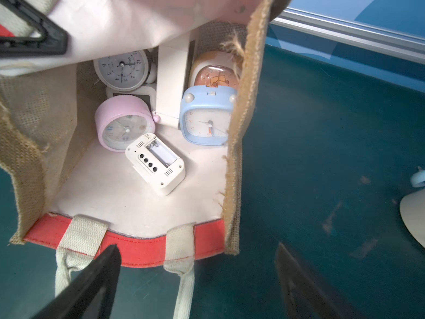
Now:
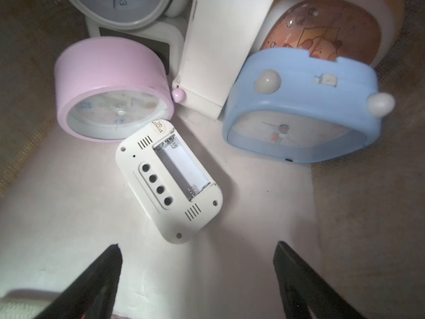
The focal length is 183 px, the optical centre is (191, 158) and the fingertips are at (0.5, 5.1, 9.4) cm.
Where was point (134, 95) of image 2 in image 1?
[133, 121]
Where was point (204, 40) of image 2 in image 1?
[163, 87]
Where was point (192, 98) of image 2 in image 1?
[163, 118]
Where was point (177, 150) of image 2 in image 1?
[159, 148]
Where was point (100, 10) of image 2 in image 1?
[114, 84]
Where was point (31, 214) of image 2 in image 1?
[85, 182]
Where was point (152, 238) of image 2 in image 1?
[149, 197]
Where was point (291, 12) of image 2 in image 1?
[201, 71]
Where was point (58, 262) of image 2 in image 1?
[99, 204]
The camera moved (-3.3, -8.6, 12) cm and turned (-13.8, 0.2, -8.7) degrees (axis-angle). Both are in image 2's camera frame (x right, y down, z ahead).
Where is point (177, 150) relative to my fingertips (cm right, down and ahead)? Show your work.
Match in image 1: (159, 148)
Lens distortion: small
Corrected for the turn = (159, 148) rotated by (13.8, -0.2, 8.7) degrees = (162, 97)
Parallax in y = 97 - 150 = -53 px
Pixels from centre = 97 - 158 = -61 px
Depth = (focal length * move down - pixels from centre * move ahead) / parallax = (183 * (-8.6) - (-61) * 12) / (-53) = (-1573.8 - (-732)) / (-53) = -841.8 / (-53) = 15.9 cm
Right of the camera = (x - centre x) * depth / focal length = (177 - 191) * 15.9 / 183 = -1.2 cm
Down from the camera = (y - centre y) * depth / focal length = (150 - 158) * 15.9 / 183 = -0.7 cm
Offset = (right, down, depth) - fingertips = (-1.2, -0.7, 15.9) - (0.5, 5.1, 9.4) = (-1.7, -5.8, 6.5) cm
Between the fingers? no
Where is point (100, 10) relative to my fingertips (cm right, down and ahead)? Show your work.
Match in image 1: (114, 84)
Lens distortion: small
Corrected for the turn = (114, 84) rotated by (13.8, -0.2, 8.7) degrees = (119, 12)
Parallax in x = 119 - 100 = 19 px
Pixels from centre = 119 - 191 = -72 px
Depth = (focal length * move right - pixels from centre * move ahead) / parallax = (183 * (-3.3) - (-72) * 12) / 19 = (-603.9 - (-864)) / 19 = 260.1 / 19 = 13.7 cm
Right of the camera ~ -6.9 cm
Down from the camera ~ -10.3 cm
Offset = (right, down, depth) - fingertips = (-6.9, -10.3, 13.7) - (0.5, 5.1, 9.4) = (-7.4, -15.4, 4.3) cm
Between the fingers? no
